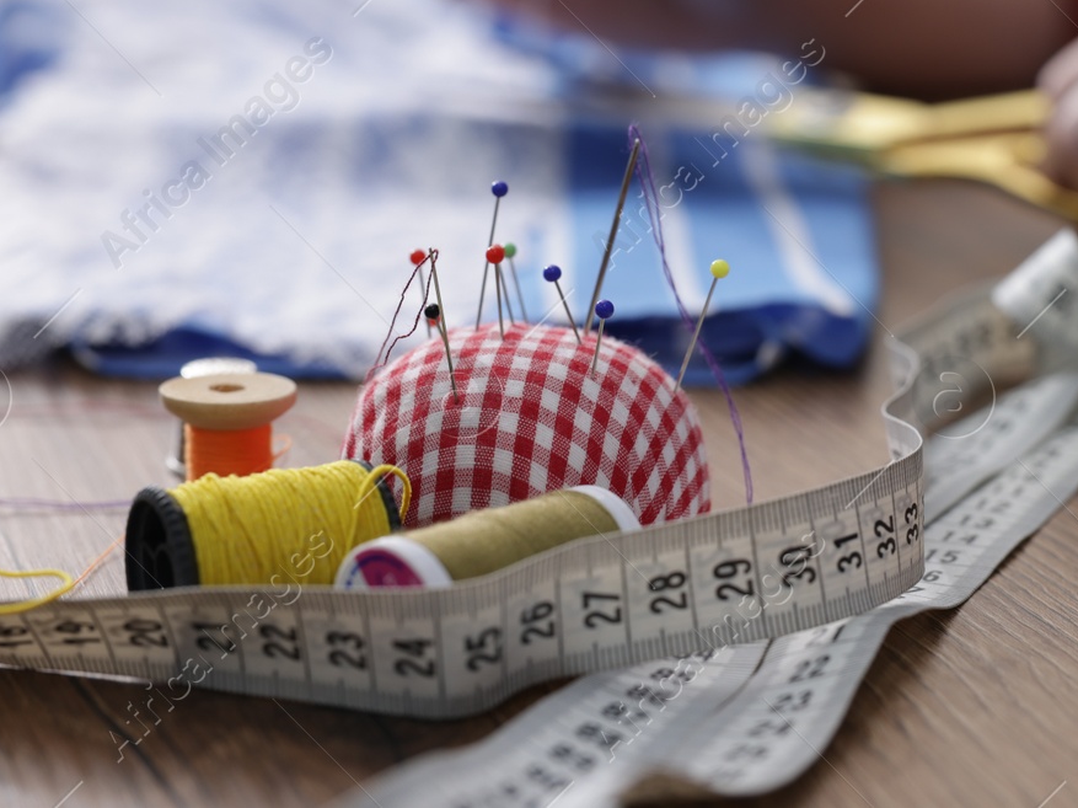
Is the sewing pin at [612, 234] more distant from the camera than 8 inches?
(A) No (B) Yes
B
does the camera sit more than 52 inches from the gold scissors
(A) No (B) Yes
A
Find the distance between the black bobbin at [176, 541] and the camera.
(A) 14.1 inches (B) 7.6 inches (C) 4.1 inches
A
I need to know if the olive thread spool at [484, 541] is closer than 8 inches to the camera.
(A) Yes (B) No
B
